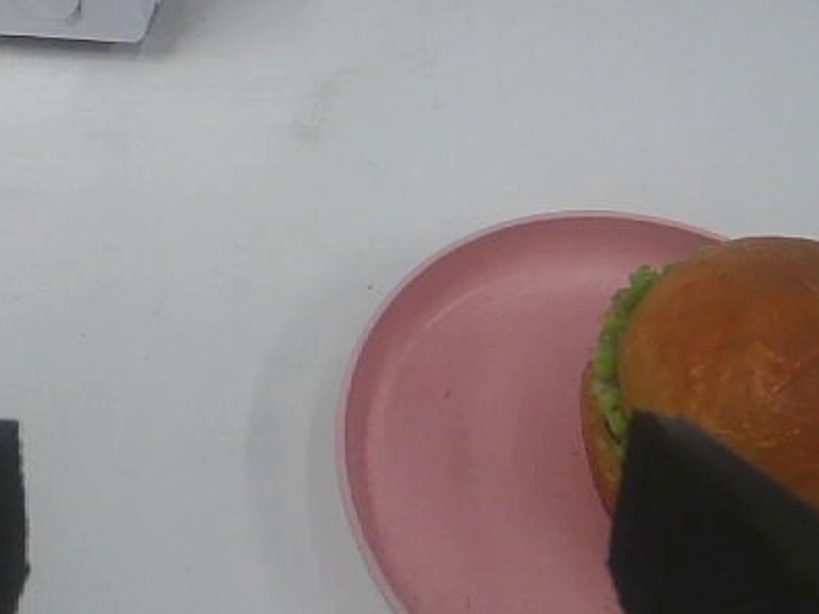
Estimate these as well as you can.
Prompt: What's the straight-line gap from fingertip to the burger at x=786, y=392? Tell me briefly.
Response: About 21.2 cm from the burger at x=786, y=392.

